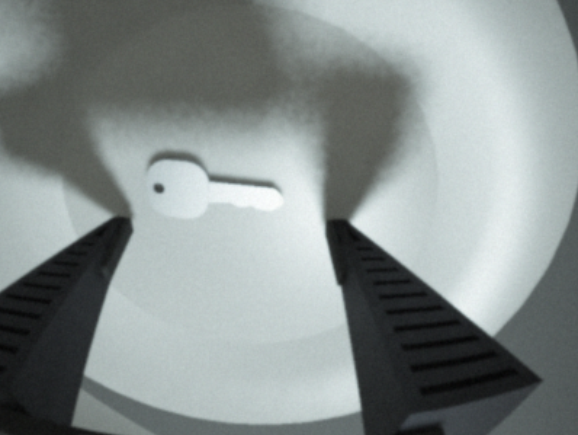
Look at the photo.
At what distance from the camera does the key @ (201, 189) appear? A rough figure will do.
11 centimeters.
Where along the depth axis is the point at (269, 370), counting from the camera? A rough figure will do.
16 centimeters.
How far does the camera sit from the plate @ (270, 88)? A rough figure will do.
10 centimeters.
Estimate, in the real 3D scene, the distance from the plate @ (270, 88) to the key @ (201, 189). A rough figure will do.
4 centimeters.
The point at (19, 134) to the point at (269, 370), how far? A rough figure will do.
14 centimeters.
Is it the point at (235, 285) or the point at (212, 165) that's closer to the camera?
The point at (212, 165).
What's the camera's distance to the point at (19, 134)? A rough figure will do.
9 centimeters.
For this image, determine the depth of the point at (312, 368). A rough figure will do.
16 centimeters.
